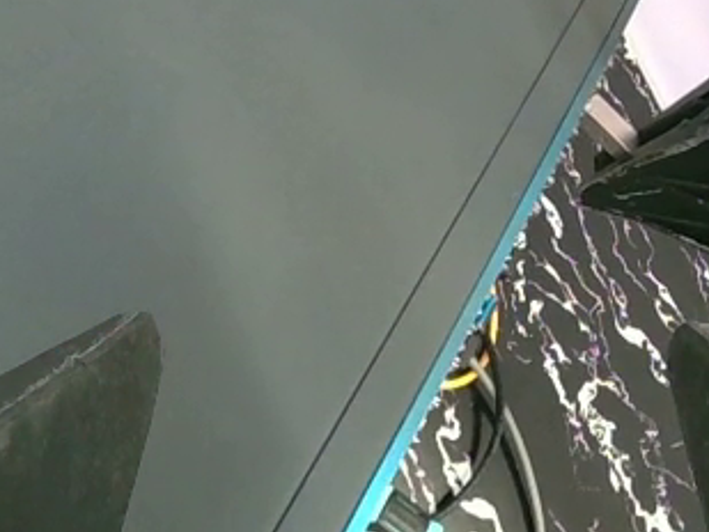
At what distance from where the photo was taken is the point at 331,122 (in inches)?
10.42

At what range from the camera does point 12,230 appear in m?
0.21

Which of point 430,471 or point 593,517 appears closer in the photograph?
point 430,471

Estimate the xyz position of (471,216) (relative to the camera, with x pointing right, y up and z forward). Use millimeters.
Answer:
(37, 15, 276)

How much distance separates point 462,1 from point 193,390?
167 mm

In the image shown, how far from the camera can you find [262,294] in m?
0.24

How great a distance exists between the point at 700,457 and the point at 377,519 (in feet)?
0.44

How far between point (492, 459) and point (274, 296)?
0.43m

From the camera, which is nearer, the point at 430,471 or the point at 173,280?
the point at 173,280

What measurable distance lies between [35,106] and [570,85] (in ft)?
0.60

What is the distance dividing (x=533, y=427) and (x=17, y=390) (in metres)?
0.59

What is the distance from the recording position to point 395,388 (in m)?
0.24

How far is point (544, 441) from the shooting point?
0.66 meters

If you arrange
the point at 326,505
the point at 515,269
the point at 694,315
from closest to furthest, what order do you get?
the point at 326,505
the point at 515,269
the point at 694,315

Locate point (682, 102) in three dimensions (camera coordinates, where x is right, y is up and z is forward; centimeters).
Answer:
(13.6, 6.8, 35.8)

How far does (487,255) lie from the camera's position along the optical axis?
27.4 centimetres

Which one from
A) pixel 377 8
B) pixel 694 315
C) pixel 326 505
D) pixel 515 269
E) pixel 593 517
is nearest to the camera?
pixel 326 505

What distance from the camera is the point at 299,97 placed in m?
0.26

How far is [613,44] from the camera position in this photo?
336 mm

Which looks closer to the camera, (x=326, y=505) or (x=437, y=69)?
(x=326, y=505)

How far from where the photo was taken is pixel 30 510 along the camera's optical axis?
10.7 centimetres

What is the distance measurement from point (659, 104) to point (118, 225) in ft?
2.47

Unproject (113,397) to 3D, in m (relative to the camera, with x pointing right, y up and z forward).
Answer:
(-0.034, -0.019, 0.133)
